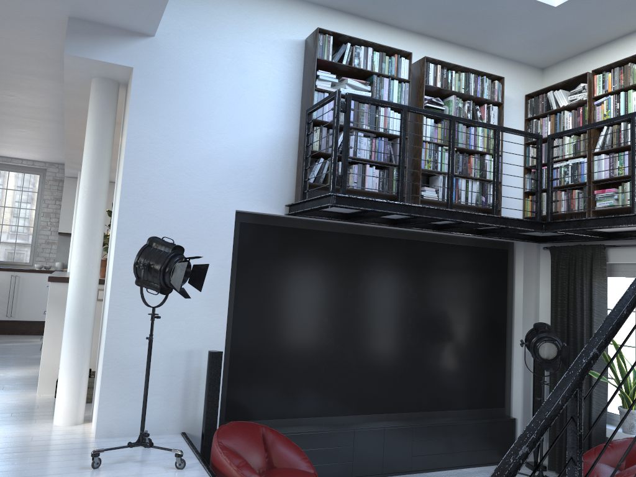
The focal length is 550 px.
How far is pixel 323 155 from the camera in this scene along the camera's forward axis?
5.07m

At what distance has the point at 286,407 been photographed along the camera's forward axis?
5.06 m

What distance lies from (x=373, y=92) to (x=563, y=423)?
3932mm

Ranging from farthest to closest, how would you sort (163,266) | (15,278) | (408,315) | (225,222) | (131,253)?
(15,278), (408,315), (225,222), (131,253), (163,266)

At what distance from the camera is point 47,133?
27.8ft

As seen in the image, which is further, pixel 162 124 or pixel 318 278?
pixel 318 278

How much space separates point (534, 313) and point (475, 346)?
833 millimetres

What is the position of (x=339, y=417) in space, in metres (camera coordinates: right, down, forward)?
(0.20, 1.93, 5.26)

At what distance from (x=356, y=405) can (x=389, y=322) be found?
87cm

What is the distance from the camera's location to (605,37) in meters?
5.70

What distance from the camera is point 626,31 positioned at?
554 centimetres

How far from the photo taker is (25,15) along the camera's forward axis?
4449 mm

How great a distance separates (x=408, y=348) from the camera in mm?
5653

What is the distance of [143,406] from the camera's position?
3.86 meters

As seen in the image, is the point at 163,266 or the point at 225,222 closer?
the point at 163,266

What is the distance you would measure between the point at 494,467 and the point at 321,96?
167 inches

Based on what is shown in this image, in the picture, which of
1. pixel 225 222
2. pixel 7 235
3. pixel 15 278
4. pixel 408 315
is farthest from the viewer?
pixel 7 235

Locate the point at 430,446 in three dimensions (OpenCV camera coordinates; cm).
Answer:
(114, 234, 558)

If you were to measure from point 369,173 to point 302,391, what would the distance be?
7.00ft

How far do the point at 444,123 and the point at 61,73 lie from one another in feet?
13.1

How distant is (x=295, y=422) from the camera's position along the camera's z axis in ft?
16.7

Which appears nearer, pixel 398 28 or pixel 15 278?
pixel 398 28

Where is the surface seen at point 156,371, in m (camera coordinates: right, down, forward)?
(-1.32, 1.26, 4.50)
